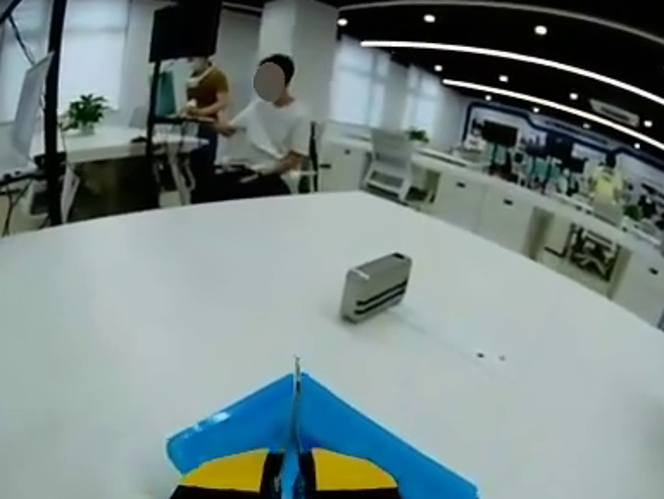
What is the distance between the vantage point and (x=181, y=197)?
2362 mm

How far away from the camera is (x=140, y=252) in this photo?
0.522m

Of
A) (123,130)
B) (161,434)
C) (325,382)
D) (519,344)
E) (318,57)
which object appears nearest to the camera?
(161,434)

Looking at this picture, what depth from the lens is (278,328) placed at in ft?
1.346

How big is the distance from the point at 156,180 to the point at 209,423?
232.2cm

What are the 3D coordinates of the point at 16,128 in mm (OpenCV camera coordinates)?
(-756, -321, 609)

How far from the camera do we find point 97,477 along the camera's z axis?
18.1cm

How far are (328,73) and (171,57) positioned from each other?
332.2 centimetres

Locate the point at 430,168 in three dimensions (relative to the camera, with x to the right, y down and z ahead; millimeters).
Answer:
(823, -672, 2908)

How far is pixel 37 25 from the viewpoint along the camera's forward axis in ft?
8.438

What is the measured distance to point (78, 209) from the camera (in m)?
2.132

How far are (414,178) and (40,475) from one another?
318.1 cm

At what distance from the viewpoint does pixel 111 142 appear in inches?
76.19

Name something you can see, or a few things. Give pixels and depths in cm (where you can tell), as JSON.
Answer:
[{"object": "container", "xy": [419, 480], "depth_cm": 20.4}, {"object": "tweezers", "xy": [297, 387]}]

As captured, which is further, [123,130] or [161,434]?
[123,130]

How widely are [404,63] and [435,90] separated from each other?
30.84 inches

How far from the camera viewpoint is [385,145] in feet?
10.210

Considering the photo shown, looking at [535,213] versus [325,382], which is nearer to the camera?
[325,382]
